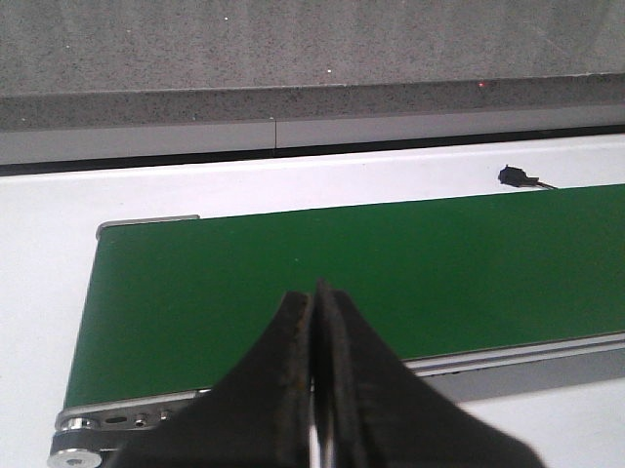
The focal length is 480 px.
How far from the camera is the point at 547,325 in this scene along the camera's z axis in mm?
331

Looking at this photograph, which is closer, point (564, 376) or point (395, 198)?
point (564, 376)

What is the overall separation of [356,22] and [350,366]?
0.638 metres

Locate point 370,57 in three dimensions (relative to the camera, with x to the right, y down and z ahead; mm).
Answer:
(69, -187, 576)

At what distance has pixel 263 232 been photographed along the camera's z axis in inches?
15.26

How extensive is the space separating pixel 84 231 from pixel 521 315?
1.306 ft

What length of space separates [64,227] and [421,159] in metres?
0.402

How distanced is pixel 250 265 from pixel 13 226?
0.894 ft

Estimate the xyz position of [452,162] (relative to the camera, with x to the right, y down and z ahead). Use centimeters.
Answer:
(17.0, -6.1, 58.7)

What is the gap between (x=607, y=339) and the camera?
13.07 inches

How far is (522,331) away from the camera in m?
0.327

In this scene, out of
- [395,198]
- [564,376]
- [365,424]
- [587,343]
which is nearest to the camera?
[365,424]

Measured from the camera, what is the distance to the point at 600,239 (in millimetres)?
395

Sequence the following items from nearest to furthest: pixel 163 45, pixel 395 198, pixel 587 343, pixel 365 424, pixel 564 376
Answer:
pixel 365 424 < pixel 587 343 < pixel 564 376 < pixel 395 198 < pixel 163 45

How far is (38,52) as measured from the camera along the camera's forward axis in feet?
1.782

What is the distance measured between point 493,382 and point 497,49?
419 mm

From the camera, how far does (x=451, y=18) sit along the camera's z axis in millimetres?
678

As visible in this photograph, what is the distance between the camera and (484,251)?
382 mm

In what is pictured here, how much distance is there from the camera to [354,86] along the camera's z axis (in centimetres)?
52.9

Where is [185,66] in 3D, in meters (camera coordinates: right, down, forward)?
(-0.143, -0.163, 0.536)

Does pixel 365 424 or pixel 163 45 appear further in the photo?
pixel 163 45

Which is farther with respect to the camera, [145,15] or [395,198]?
[145,15]

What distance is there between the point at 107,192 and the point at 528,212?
42.0 cm
